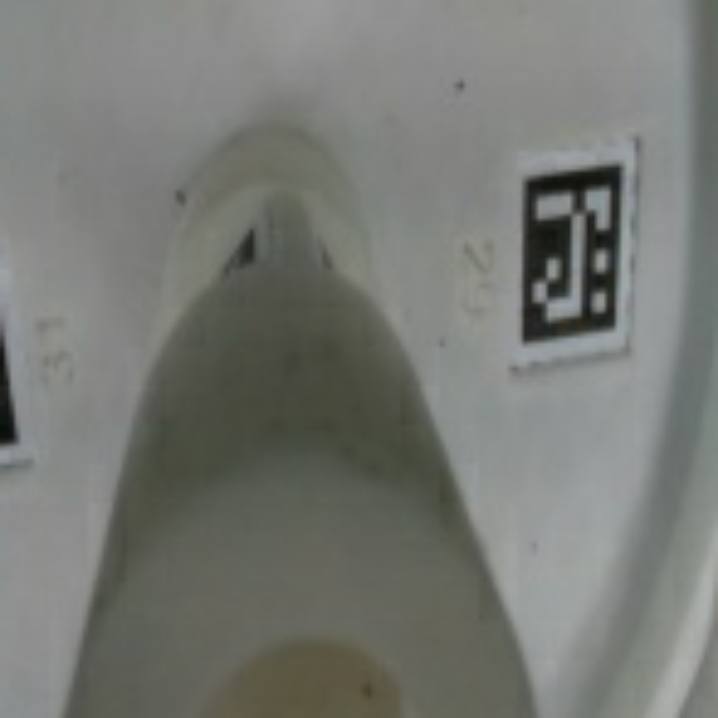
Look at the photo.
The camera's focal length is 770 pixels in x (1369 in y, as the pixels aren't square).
Of point 539,85 and the leg at 315,612, the lower depth value goes to the leg at 315,612.
As far as I can tell, point 647,656 is 174 millimeters from the camera.
The z-distance from the camera to the disc at 70,124 is 143 millimeters.
